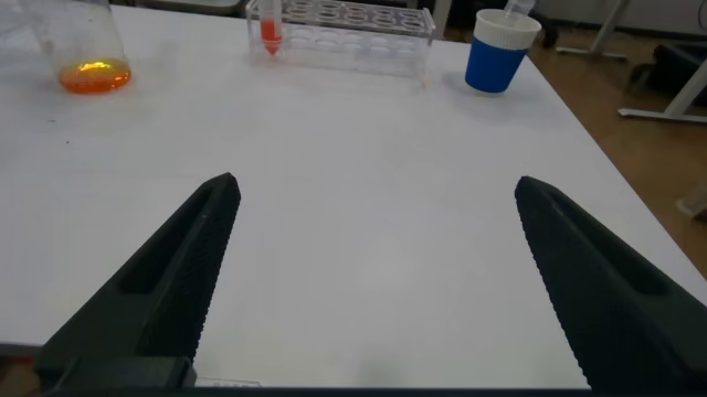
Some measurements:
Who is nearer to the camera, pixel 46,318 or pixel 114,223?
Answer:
Pixel 46,318
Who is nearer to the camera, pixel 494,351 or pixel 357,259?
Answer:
Pixel 494,351
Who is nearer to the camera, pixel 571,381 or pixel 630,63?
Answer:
Pixel 571,381
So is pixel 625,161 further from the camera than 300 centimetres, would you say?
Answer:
No
